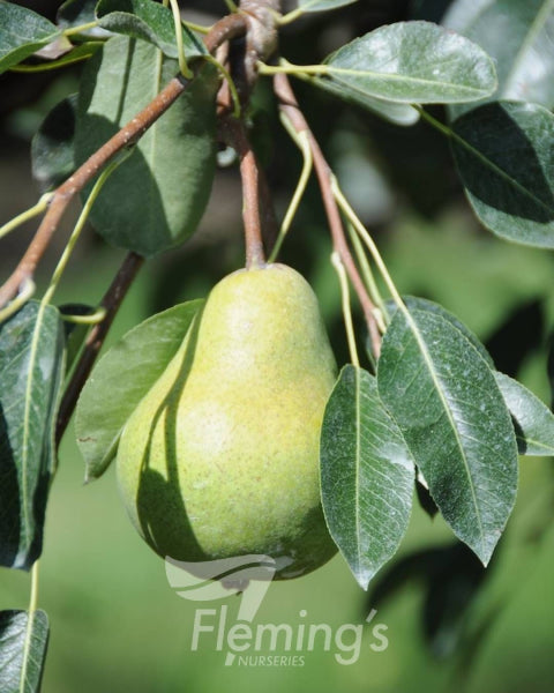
Q1. what's the real distance the leaf midrib at pixel (449,418) to the green pear at pixel (237,431)
I need it in cm.
A1. Around 6.4 centimetres.

Q2. The leaf petiole at pixel (300,184) from the green leaf at pixel (451,423), distance, in cm?
A2. Estimated: 10.3 centimetres.

Q3. distance from camera to the leaf petiole at pixel (300,184), in cm?
A3. About 51.0 centimetres.

Q4. Is the green leaf at pixel (451,423) less than 90 centimetres out from the lens? Answer yes or no.
A4. Yes.

Q5. For this image, determine the depth of the leaf midrib at pixel (449,418). I need it in cm.
A5. I'd say 45.7 centimetres.

Q6. Less than 110 centimetres from the camera: is that where the green pear at pixel (237,431) is? Answer yes or no.
A6. Yes.

Q7. Where along the depth axis is the brown branch at pixel (329,203), counting from the camera, in cm?
A7. I'd estimate 50.1 centimetres.

